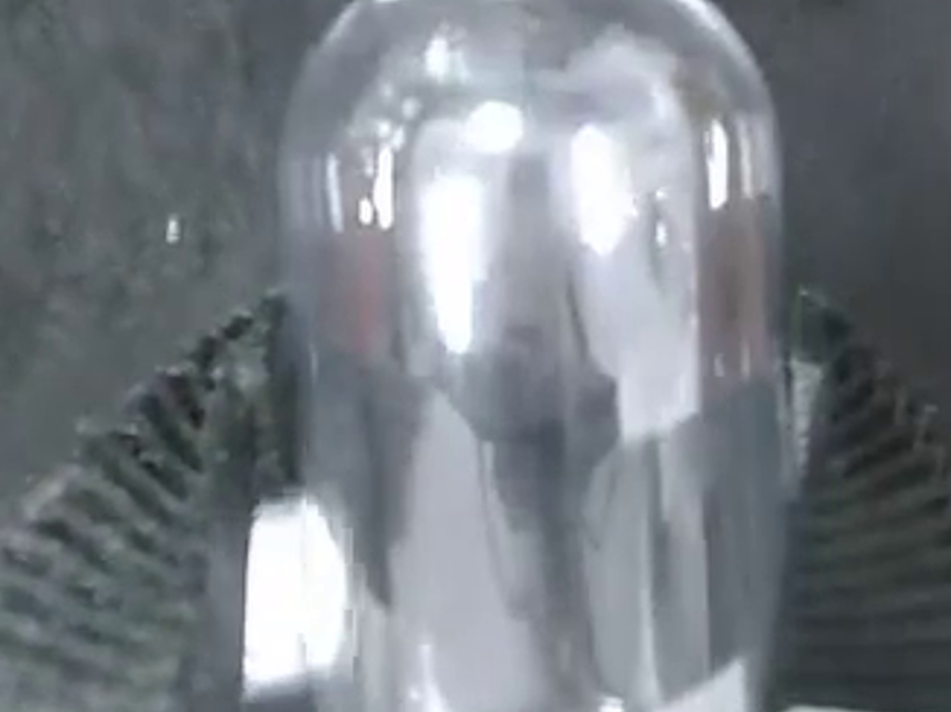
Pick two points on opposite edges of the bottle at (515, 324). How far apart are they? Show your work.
True span ~ 4.3 cm
Opposite edges: (297, 331), (775, 317)
Apparent span = sqrt((775 - 297)**2 + (331 - 317)**2) = 478 px
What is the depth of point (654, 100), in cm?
10.9
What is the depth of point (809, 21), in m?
0.142
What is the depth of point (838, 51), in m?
0.143
